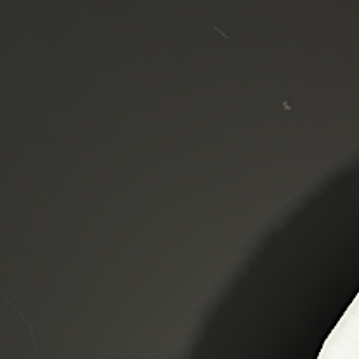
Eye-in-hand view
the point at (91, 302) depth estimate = 20.2 cm
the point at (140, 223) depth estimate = 20.8 cm
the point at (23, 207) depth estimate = 20.3 cm
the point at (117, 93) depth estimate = 21.4 cm
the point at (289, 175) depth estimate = 21.9 cm
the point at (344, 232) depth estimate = 21.9 cm
